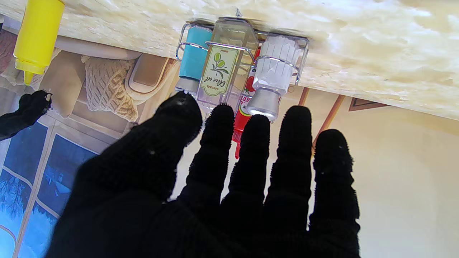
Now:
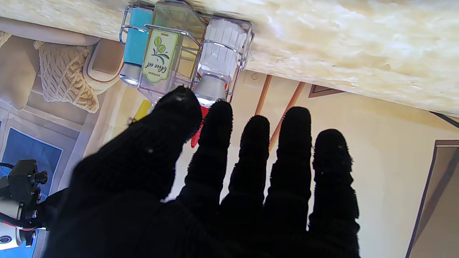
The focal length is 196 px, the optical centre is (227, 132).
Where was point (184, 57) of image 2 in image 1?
[241, 71]
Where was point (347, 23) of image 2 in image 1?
[417, 40]
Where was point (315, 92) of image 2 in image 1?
[356, 106]
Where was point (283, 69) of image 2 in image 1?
[325, 82]
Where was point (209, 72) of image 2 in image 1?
[264, 86]
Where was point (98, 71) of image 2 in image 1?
[138, 83]
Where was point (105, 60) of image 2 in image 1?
[146, 72]
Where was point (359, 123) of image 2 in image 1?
[405, 138]
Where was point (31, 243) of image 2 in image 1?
hidden
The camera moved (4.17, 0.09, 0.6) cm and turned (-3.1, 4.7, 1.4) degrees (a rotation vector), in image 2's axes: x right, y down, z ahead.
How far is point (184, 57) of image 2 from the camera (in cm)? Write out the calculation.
Same point in image 1: (241, 71)
Lens distortion: small
Corrected for the turn = (241, 71) rotated by (3.1, -4.7, -1.4) degrees = (223, 59)
Parallax in x = 223 - 184 = 39 px
Pixels from centre = 223 - 227 = -4 px
Depth = (focal length * move right - pixels from centre * move ahead) / parallax = (196 * 4.17 - (-4) * 0.6) / 39 = (817.32 - (-2.4)) / 39 = 819.72 / 39 = 21.0 cm
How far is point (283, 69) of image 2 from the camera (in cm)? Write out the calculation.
Same point in image 1: (325, 82)
Lens distortion: small
Corrected for the turn = (325, 82) rotated by (3.1, -4.7, -1.4) degrees = (306, 70)
Parallax in x = 306 - 283 = 23 px
Pixels from centre = 306 - 227 = 79 px
Depth = (focal length * move right - pixels from centre * move ahead) / parallax = (196 * 4.17 - 79 * 0.6) / 23 = (817.32 - 47.4) / 23 = 769.92 / 23 = 33.5 cm
